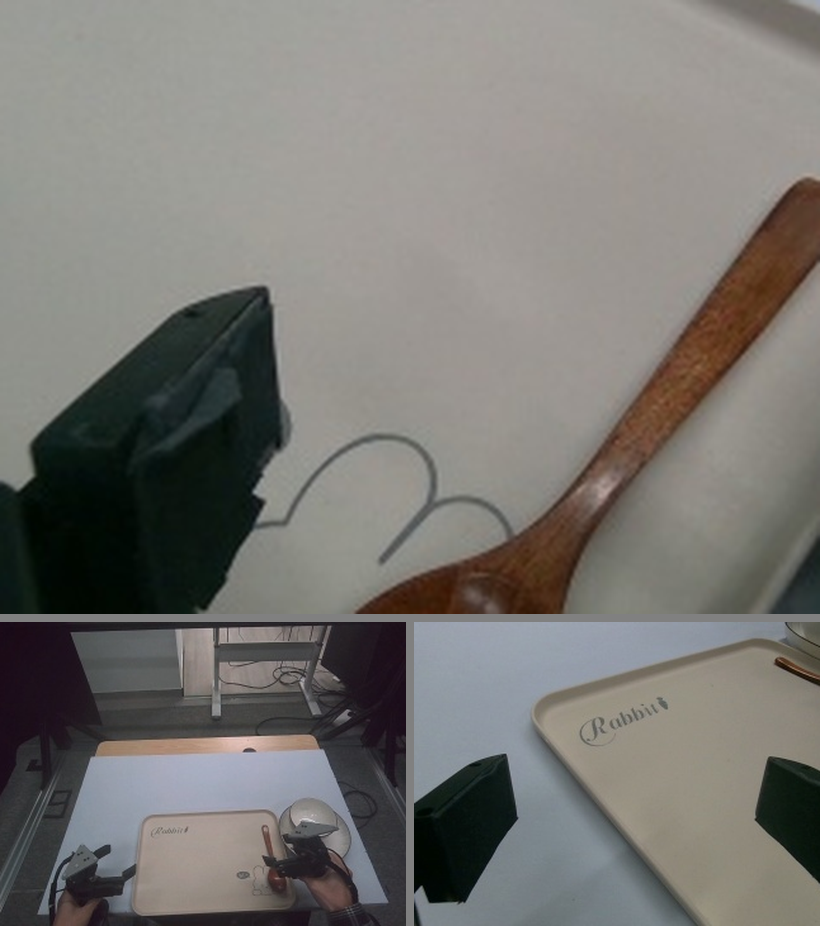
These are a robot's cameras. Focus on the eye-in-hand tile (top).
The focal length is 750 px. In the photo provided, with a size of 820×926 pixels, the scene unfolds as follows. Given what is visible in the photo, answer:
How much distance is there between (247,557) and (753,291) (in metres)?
0.13

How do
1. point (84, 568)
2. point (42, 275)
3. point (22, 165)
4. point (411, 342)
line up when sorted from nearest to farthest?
point (84, 568) < point (411, 342) < point (42, 275) < point (22, 165)

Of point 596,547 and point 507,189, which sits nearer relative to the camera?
point 596,547

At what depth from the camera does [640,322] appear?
0.17 metres

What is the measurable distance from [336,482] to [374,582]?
23mm

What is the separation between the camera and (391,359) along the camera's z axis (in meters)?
0.18

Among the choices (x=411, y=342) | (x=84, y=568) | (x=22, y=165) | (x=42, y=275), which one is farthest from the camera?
(x=22, y=165)

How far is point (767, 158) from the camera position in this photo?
18.4 centimetres

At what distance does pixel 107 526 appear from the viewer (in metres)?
0.07

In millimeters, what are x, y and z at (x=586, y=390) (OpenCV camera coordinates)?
(40, 19, 165)

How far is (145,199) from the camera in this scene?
0.720 feet

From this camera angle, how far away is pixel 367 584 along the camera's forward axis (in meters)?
0.16

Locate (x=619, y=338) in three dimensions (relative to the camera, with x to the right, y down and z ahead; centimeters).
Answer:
(4.9, 0.8, 16.9)

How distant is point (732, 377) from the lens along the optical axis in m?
0.16

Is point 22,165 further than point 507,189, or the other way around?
point 22,165

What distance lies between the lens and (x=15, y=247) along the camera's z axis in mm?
220

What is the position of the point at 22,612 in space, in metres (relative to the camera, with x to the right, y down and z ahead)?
(-0.027, 0.022, 0.057)

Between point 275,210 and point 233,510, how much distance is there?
13.4cm

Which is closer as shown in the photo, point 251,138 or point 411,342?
point 411,342

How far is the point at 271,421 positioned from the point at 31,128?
190 millimetres

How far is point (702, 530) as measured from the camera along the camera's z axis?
5.73 inches

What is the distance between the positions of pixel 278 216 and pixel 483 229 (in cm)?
5.7

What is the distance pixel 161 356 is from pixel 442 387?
0.10 metres
